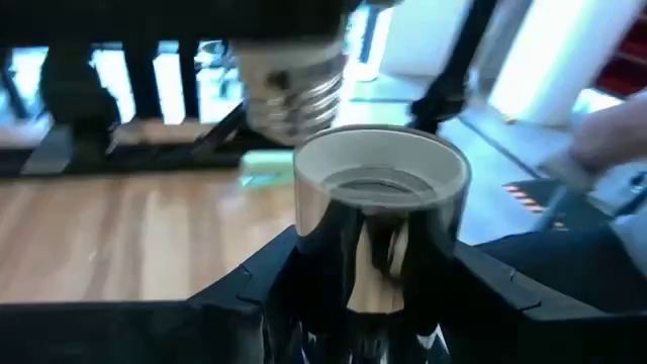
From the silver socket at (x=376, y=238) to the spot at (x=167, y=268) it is 43.1 centimetres.
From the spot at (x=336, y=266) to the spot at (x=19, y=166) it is 65.2 centimetres.
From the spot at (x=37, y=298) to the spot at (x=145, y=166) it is 26.3 centimetres.
